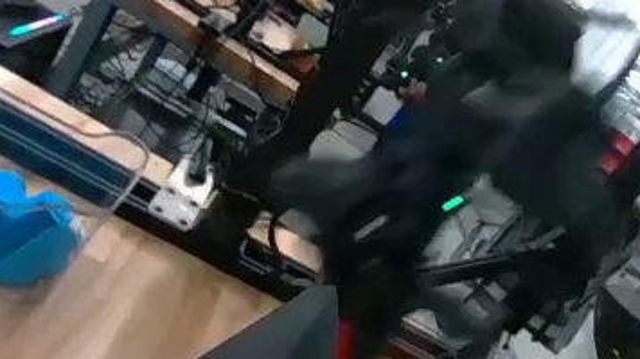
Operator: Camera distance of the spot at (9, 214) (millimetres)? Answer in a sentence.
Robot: The camera's distance to the spot at (9, 214) comes out to 525 millimetres.
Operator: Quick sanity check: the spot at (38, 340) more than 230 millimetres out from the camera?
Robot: yes
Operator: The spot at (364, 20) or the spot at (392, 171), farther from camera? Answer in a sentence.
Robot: Measured from the camera, the farther of the spot at (364, 20) and the spot at (392, 171) is the spot at (364, 20).
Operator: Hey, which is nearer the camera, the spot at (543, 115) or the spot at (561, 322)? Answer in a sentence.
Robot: Depth-wise, of the spot at (543, 115) and the spot at (561, 322), the nearer is the spot at (543, 115).
